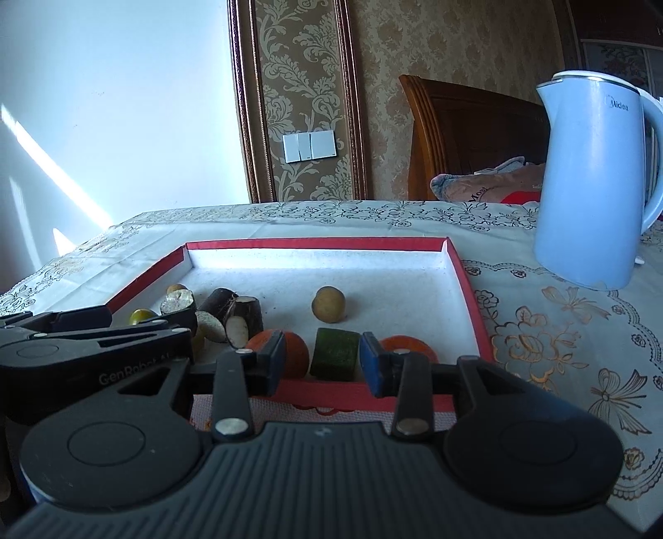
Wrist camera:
Compared with point (522, 351), is point (572, 386) farther from the camera? Answer in JSON.
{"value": false}

How far are point (313, 398) and point (522, 351) from each other (inches)? Answer in JSON.
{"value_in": 6.2}

Guess how far point (514, 79) is from the lens. Give it in inches. Answer in JSON.
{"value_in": 52.5}

Say the depth of point (375, 375). Give it in inches. Answer in JSON.
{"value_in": 3.8}

Point (221, 136) and point (313, 398): which is further from the camera? Answer in JSON.
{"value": "point (221, 136)"}

What is the direct line distance between point (514, 79) and point (114, 60) (inches)? Answer in JSON.
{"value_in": 78.1}

